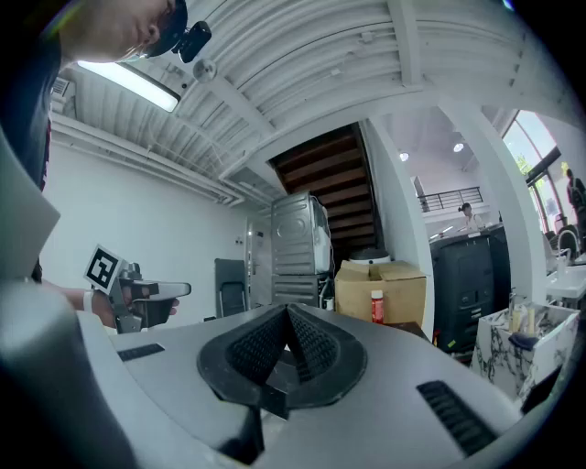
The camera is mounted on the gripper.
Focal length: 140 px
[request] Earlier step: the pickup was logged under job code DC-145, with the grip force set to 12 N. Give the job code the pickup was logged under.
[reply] DC-145
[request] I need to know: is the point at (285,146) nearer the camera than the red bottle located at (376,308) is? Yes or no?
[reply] No.
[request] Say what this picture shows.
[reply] A fisheye view from a gripper shows a white indoor space with a person at the left, a cardboard box and a small red bottle with a white cap.
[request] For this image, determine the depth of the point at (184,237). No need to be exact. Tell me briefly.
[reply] About 1.8 m.
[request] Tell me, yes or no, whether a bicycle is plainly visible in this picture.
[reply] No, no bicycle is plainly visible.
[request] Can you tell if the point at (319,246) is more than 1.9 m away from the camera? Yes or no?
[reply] No.
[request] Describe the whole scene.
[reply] A wide fisheye view looks past dark textured gripper fingers into a bright room with white walls and a white ribbed ceiling. A person on the left is near a hand-held device with a black-and-white square marker, while a cardboard box and a small red bottle are near the middle. On the right are a large dark case, a marble-patterned container of assorted items, another person in the background and tall windows.
